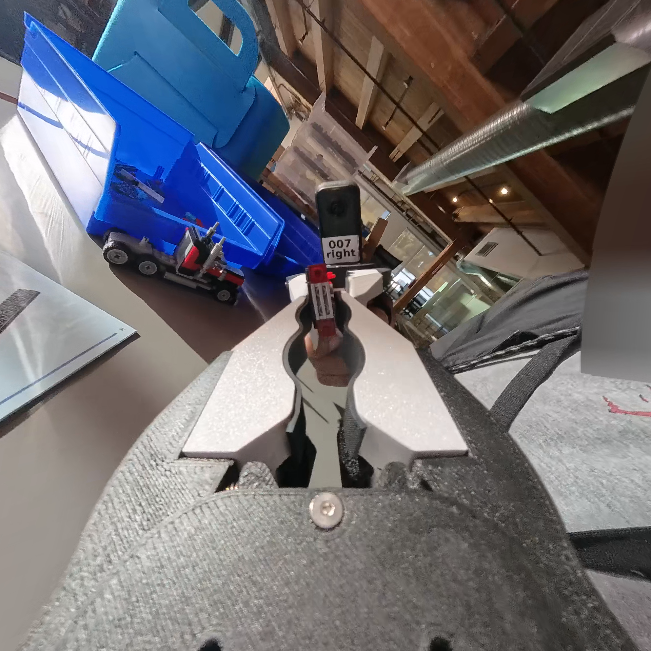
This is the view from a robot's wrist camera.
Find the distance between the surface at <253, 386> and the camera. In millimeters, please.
81 millimeters

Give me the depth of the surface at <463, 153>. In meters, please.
3.251 meters

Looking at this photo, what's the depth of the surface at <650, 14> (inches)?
48.1 inches

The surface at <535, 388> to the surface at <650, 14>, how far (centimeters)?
217.8 centimeters

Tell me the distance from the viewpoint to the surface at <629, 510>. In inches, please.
5.5 inches

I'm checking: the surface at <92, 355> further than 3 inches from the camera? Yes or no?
yes

